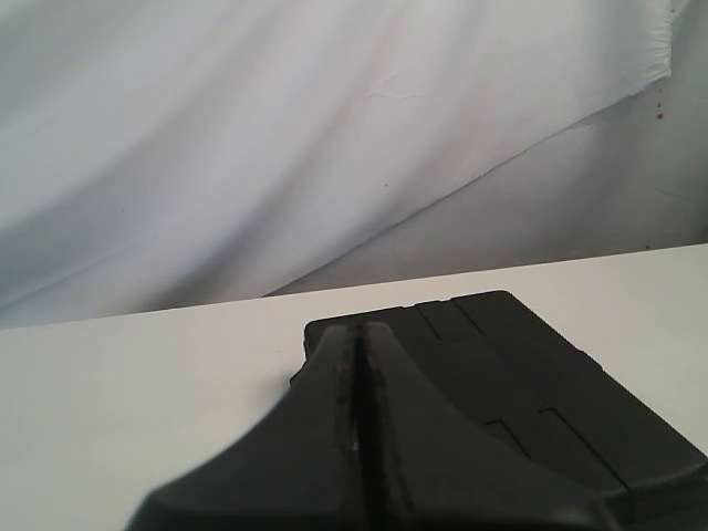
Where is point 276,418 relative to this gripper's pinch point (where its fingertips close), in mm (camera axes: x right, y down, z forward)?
(-13, -6, -39)

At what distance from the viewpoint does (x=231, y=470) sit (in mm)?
63

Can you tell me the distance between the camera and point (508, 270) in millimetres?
756

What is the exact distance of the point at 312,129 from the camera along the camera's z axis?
79.2cm

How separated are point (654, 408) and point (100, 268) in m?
0.73

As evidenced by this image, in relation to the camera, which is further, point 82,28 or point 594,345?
point 82,28

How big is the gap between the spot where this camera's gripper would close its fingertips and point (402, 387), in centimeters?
3.4

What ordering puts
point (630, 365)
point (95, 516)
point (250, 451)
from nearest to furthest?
1. point (250, 451)
2. point (95, 516)
3. point (630, 365)

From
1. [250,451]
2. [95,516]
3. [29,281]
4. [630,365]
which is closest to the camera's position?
[250,451]

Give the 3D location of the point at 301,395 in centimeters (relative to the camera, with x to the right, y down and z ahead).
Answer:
(-0.8, 2.4, 8.6)

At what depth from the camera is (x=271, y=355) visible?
59.8cm

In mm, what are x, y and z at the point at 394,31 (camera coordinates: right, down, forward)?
(59, -292, 762)

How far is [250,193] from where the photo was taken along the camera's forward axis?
812 mm

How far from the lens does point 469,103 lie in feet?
2.73

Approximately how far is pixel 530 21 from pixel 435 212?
318 millimetres

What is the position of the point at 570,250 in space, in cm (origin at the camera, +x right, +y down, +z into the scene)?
(39.8, 1.7, 99.8)

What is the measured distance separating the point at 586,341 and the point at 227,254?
53.0 cm

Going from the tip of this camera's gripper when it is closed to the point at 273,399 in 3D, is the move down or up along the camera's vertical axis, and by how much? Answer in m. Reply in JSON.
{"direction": "down", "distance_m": 0.120}

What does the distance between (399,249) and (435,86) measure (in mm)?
276

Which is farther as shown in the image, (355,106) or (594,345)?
(355,106)

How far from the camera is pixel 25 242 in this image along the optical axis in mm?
781

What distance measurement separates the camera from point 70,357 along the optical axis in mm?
643

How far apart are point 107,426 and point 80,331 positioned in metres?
0.23

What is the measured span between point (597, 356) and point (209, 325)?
44.2cm

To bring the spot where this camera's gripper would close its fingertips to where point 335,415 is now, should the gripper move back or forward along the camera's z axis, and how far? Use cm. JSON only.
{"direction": "back", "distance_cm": 4.1}

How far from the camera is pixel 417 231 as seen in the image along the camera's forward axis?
923 mm
